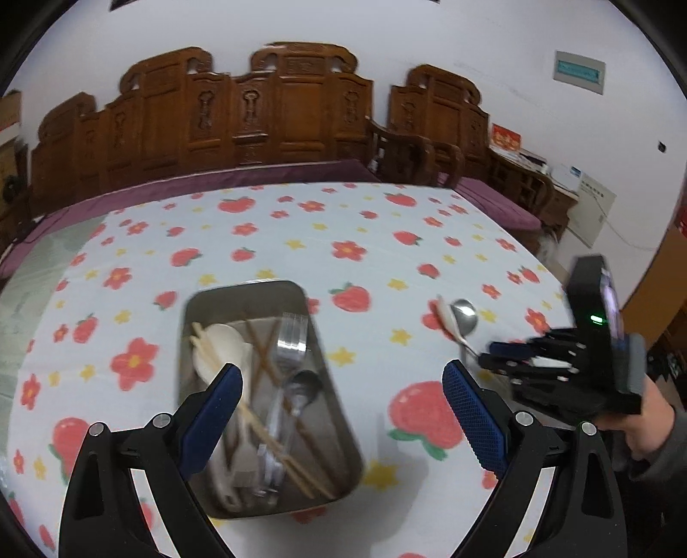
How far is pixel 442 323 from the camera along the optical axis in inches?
12.54

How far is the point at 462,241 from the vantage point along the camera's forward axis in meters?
0.49

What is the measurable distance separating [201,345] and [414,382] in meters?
0.21

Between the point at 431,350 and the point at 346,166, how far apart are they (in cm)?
105.8

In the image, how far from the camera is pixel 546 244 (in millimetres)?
1391

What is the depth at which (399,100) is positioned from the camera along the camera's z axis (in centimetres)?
110.2

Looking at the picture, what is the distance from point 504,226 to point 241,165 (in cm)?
120.3

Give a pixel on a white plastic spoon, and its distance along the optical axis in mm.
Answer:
(444,315), 304 mm

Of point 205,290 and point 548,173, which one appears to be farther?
point 548,173

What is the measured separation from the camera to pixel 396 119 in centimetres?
115.9

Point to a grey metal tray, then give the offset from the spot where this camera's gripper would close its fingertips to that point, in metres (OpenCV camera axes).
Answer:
(300, 294), offset (-0.042, -0.032, 0.130)

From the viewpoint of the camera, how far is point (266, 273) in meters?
0.35

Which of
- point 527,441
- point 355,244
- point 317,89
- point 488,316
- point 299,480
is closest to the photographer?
point 527,441

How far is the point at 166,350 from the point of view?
240 mm

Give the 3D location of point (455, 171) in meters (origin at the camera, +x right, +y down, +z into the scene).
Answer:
(0.389, -0.417, 0.789)

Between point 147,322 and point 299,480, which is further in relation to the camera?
point 147,322

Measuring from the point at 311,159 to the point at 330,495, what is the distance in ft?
4.18

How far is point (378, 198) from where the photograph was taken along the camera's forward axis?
0.60m

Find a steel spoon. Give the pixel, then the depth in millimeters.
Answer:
(465, 315), 303 millimeters

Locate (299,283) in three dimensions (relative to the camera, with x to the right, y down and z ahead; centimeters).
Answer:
(-5.7, -1.1, 34.5)
